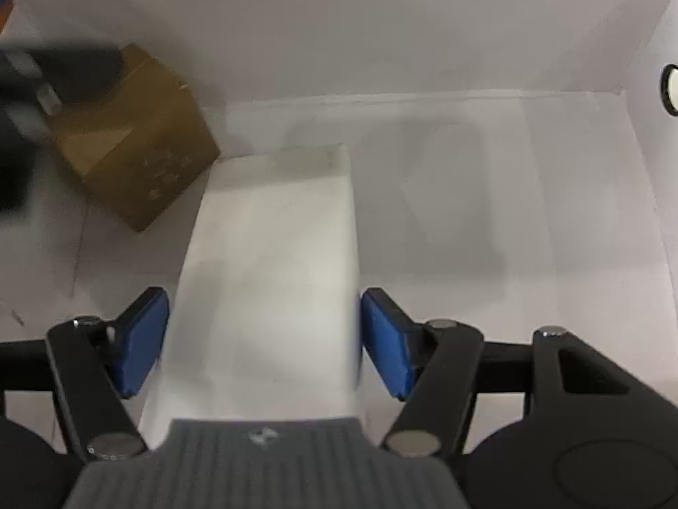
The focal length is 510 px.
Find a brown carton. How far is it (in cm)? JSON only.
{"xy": [136, 145], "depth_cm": 20.7}
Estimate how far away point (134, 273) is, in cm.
23.3
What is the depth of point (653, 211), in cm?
19.4
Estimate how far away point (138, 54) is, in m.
0.220
